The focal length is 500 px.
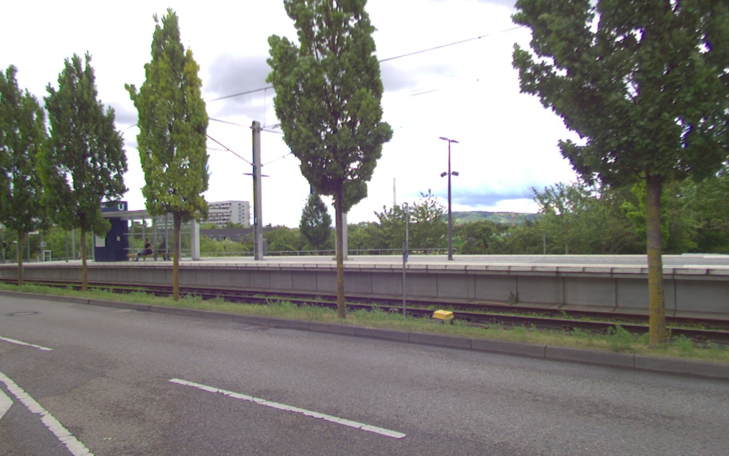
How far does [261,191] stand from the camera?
2324 cm

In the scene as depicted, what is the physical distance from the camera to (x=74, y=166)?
16.1m

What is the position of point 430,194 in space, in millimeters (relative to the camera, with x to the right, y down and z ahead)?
(4263, -2128, 33504)

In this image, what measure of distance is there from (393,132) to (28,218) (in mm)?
17201

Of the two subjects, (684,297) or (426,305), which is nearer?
(684,297)

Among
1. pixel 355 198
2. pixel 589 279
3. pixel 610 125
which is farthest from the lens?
pixel 589 279

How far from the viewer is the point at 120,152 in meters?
17.3

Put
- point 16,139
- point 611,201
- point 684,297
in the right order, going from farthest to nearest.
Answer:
point 611,201 → point 16,139 → point 684,297

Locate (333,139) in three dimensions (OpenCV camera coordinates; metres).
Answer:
(-0.76, -2.01, 11.79)

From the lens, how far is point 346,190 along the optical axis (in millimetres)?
10883

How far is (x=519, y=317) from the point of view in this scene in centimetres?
1135

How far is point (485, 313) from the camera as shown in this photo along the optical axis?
13.0 m

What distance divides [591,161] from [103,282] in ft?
87.9

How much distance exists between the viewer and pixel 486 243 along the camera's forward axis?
43048 millimetres

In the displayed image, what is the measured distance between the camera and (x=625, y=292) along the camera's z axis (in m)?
12.9

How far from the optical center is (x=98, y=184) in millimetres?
16632

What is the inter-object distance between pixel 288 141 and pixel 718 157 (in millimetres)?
7144

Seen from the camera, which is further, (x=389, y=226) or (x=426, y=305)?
(x=389, y=226)

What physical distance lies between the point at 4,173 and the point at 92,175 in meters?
5.79

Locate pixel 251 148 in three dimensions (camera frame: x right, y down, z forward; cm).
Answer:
(-528, -358, 2318)

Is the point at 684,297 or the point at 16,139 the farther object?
the point at 16,139

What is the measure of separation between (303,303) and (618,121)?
9973 mm

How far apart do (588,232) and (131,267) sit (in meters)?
24.4
